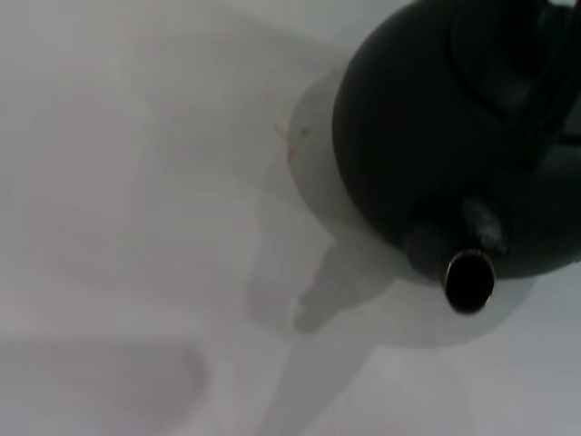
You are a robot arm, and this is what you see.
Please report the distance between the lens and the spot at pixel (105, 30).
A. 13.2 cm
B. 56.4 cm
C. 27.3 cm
C. 27.3 cm
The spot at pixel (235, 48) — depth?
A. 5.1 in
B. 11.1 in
B. 11.1 in
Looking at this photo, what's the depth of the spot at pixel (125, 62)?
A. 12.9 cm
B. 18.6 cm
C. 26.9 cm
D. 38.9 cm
C. 26.9 cm
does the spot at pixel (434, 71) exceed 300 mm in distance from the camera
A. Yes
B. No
B. No
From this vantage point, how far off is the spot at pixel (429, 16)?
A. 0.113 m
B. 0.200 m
B. 0.200 m
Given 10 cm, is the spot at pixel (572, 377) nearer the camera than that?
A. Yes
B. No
B. No
